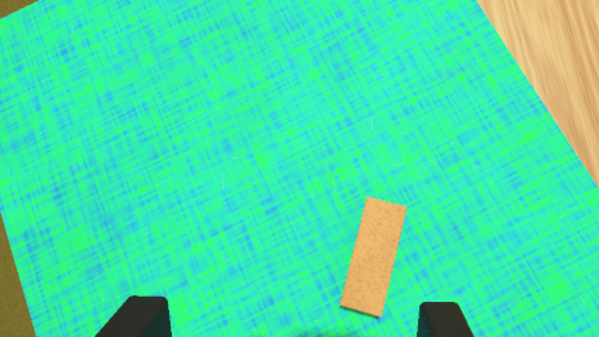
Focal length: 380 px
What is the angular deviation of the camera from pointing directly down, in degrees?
14
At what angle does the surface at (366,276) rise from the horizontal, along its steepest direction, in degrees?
0
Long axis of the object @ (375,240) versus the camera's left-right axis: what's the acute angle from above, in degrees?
74
